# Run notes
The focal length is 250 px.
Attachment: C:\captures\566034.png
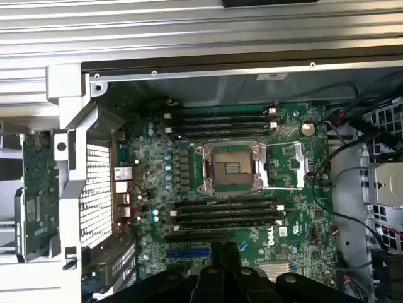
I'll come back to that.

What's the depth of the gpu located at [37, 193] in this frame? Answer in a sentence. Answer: That's 31.4 cm.
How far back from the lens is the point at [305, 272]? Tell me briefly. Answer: Roughly 34.9 cm from the viewpoint.
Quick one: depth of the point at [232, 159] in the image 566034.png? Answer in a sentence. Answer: The depth is 35.8 cm.
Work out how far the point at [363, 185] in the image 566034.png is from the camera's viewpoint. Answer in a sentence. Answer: Its depth is about 36.7 cm.
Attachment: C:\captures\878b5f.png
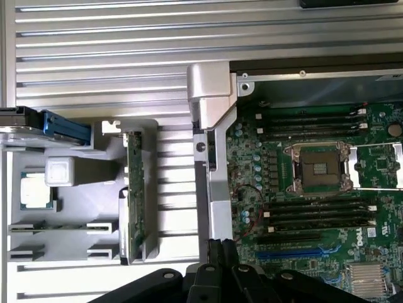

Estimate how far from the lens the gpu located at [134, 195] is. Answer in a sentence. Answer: The depth is 30.7 cm.
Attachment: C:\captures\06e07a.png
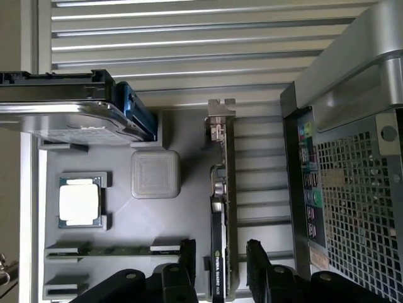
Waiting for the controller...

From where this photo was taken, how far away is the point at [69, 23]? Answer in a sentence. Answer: I'd say 30.9 cm.
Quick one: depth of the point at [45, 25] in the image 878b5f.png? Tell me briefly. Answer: 39.3 cm, roughly.
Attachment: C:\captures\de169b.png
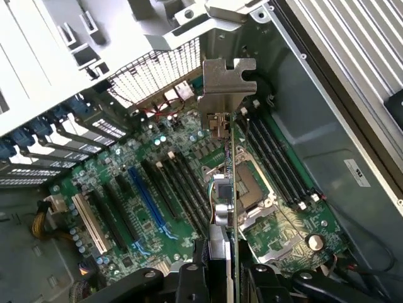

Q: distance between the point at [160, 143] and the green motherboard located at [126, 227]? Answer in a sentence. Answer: My estimate is 12.4 cm.
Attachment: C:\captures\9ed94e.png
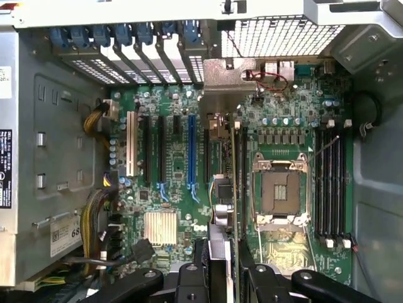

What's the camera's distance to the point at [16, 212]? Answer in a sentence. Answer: That's 20.0 cm.
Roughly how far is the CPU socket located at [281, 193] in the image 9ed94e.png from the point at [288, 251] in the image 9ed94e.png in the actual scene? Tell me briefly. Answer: Just about 7.6 cm.
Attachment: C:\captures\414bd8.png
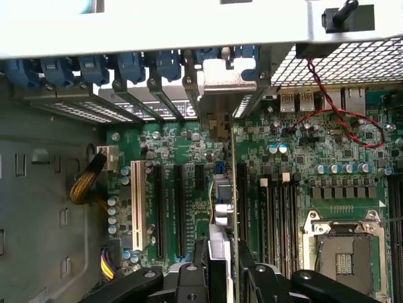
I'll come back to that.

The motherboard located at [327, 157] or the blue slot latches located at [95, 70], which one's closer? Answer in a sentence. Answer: The nearer one is the blue slot latches.
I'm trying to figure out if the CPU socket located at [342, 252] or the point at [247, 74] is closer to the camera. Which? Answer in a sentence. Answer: It looks like the point at [247, 74] is nearer.
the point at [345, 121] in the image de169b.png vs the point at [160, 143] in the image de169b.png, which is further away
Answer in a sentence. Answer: That would be the point at [160, 143] in the image de169b.png.
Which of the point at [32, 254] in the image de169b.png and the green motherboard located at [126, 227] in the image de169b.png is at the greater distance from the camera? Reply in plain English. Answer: Farther: the green motherboard located at [126, 227] in the image de169b.png
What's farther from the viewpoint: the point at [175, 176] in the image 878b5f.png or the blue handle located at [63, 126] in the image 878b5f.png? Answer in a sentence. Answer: The point at [175, 176] in the image 878b5f.png sits farther back.
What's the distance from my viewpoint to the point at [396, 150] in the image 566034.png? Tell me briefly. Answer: Roughly 29.6 cm.
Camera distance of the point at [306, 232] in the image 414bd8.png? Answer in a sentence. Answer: It's 23.4 cm away.
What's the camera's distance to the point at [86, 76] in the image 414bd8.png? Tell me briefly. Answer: 13.1 cm from the camera.
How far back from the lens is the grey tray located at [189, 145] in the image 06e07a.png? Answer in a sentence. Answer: I'd say 28.9 cm.
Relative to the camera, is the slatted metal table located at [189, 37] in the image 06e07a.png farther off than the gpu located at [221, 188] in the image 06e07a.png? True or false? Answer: True.
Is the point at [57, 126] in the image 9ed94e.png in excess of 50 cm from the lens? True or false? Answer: False.
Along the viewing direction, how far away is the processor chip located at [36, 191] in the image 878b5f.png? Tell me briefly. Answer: 35.4 cm, roughly.
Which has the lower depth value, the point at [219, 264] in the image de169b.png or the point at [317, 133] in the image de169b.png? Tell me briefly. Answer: The point at [219, 264] in the image de169b.png, it seems.
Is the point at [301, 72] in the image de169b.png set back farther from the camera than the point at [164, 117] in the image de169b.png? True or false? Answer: False.
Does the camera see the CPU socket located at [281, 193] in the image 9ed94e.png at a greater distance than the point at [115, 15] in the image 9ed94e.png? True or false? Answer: True.
